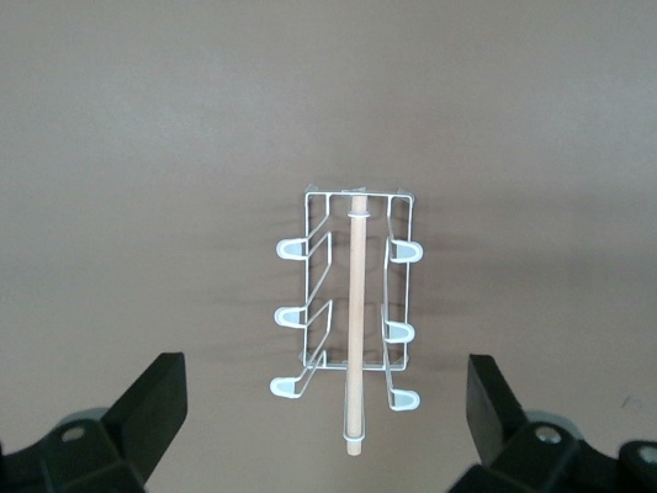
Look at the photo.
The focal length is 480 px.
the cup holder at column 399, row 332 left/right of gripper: right
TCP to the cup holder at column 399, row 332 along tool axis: 28.6 cm
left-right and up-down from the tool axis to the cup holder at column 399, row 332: 5.1 cm right, 8.7 cm down
